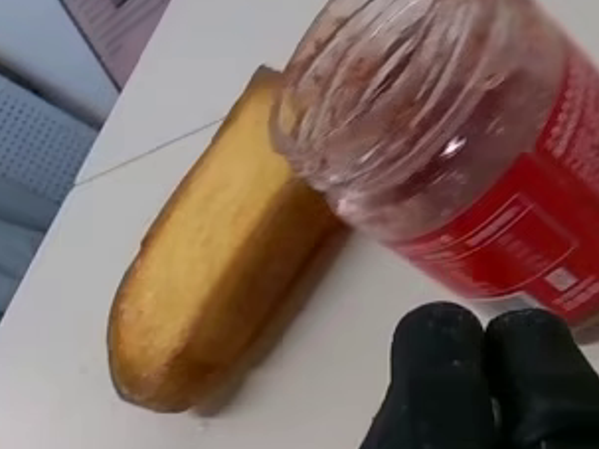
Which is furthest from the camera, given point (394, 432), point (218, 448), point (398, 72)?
point (218, 448)

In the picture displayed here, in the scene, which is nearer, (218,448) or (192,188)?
(218,448)

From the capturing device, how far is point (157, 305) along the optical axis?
0.33 m

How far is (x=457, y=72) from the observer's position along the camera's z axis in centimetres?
14.4

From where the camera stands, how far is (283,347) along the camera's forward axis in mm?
286

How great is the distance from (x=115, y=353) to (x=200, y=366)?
64 millimetres

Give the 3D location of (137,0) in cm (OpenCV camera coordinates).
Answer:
(-21.5, -30.0, 111.1)

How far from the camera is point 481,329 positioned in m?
0.09

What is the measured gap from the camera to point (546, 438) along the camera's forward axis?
0.212 feet

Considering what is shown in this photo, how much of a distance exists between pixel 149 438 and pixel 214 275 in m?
0.09

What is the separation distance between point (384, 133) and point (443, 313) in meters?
0.06

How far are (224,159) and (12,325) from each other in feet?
1.19

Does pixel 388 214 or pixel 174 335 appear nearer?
pixel 388 214

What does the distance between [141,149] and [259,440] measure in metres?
0.37

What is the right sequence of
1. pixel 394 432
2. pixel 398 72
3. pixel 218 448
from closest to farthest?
1. pixel 394 432
2. pixel 398 72
3. pixel 218 448

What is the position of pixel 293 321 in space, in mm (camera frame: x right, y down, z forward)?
(-2, 36, 290)

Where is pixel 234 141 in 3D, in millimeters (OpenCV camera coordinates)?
(-27, -36, 349)

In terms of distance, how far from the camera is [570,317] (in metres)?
0.17

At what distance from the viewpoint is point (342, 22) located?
17.2 centimetres

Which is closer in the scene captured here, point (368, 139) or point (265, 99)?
point (368, 139)

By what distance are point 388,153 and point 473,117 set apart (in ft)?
0.06

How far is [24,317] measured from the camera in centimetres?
62.1

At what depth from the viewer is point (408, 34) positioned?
152 millimetres
